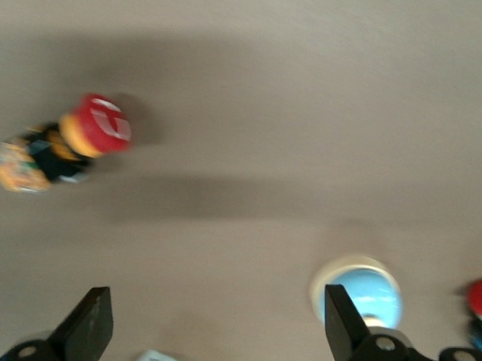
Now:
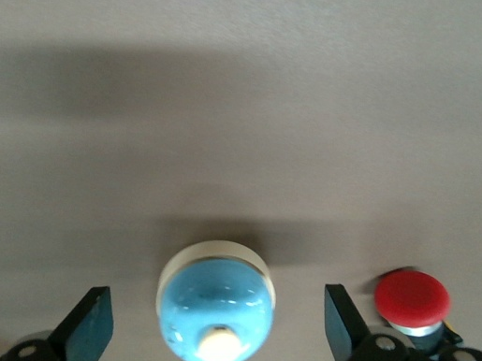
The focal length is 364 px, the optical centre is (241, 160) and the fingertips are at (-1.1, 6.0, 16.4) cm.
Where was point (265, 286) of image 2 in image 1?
[392, 287]
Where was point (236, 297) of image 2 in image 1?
[375, 294]
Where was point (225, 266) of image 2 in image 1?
[364, 273]
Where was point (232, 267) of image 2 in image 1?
[368, 273]
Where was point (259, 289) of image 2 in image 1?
[388, 289]
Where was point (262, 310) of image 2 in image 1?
[391, 303]
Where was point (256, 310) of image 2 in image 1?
[388, 303]
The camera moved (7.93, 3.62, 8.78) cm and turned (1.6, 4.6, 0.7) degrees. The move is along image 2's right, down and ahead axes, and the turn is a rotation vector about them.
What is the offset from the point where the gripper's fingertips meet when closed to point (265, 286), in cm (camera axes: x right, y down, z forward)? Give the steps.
In image 1: (392, 287)
Lens distortion: small
Corrected for the turn = (392, 287) rotated by (-1.6, -4.6, -0.7) degrees = (362, 293)
Shift in x = 362 - 265 = 97 px
Pixels from centre = 362 - 241 = 121 px
Depth = (focal length · move right - pixels from centre · move ahead) / shift = (364 · 7.93 - 121 · 8.78) / 97 = (2886.52 - 1062.38) / 97 = 1824.14 / 97 = 18.8 cm
Right of the camera = (x - centre x) · depth / focal length = (265 - 241) · 18.8 / 364 = 1.2 cm
Down from the camera = (y - centre y) · depth / focal length = (286 - 160) · 18.8 / 364 = 6.5 cm
From the fingertips = (right, down, depth) - fingertips = (1.2, 6.5, 18.8) - (-1.1, 6.0, 16.4) = (2.3, 0.5, 2.4) cm
Between the fingers? no
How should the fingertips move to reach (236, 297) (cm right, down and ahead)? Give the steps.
In image 1: (375, 294)
Lens distortion: small
Corrected for the turn = (375, 294) rotated by (-1.6, -4.6, -0.7) degrees = (346, 301)
Shift in x = 346 - 236 = 110 px
Pixels from centre = 346 - 241 = 105 px
Depth = (focal length · move right - pixels from centre · move ahead) / shift = (364 · 7.93 - 105 · 8.78) / 110 = (2886.52 - 921.9) / 110 = 1964.62 / 110 = 17.9 cm
Right of the camera = (x - centre x) · depth / focal length = (236 - 241) · 17.9 / 364 = -0.2 cm
Down from the camera = (y - centre y) · depth / focal length = (297 - 160) · 17.9 / 364 = 6.7 cm
From the fingertips = (right, down, depth) - fingertips = (-0.2, 6.7, 17.9) - (-1.1, 6.0, 16.4) = (0.9, 0.7, 1.5) cm
Between the fingers? maybe
